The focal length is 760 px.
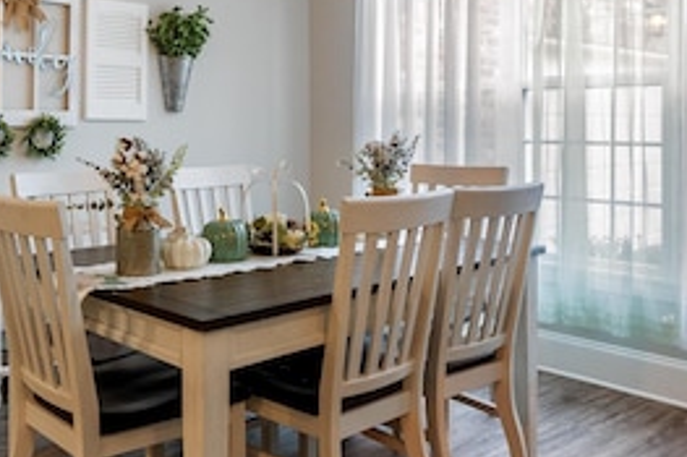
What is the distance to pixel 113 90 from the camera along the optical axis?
394 centimetres

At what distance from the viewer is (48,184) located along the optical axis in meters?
2.89

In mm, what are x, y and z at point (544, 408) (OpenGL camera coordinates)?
(837, -743, -3655)

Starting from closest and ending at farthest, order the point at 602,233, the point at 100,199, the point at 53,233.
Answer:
the point at 53,233
the point at 100,199
the point at 602,233

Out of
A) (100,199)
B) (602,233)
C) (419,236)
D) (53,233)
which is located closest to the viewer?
(53,233)

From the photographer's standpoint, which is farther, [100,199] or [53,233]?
[100,199]

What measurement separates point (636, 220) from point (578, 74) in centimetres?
72

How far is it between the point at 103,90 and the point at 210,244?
6.07 feet

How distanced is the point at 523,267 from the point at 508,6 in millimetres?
1887

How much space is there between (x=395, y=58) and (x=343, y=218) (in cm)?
276

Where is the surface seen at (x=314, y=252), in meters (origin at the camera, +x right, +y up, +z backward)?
(-0.11, -0.07, -2.69)

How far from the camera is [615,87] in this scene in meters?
3.69

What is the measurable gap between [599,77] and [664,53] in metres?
0.31

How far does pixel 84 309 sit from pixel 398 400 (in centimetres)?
93

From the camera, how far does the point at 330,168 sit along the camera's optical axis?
16.3 ft

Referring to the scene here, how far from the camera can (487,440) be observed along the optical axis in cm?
326

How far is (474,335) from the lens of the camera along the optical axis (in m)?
2.56

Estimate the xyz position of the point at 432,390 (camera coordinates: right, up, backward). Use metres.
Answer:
(0.25, -0.47, -2.48)

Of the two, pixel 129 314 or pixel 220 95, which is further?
pixel 220 95

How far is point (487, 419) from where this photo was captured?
3.46m

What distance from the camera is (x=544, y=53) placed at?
389cm

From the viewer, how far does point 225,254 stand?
8.10ft

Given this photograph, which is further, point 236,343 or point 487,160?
point 487,160
